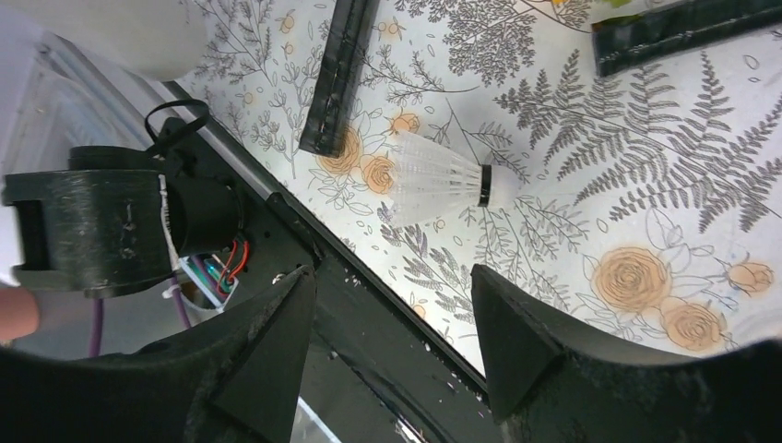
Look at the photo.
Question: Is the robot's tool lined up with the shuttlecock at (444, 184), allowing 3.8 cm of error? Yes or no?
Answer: no

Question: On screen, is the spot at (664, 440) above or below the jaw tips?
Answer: The spot at (664, 440) appears below the jaw tips in the image.

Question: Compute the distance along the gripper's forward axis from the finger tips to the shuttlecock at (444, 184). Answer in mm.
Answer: That'd be 114 mm.

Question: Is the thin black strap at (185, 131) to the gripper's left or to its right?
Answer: Left, I think.

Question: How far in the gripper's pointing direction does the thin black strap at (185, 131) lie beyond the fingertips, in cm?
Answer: 18.2 cm along the approach axis.

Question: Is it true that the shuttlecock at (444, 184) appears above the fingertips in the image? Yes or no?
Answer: Yes.

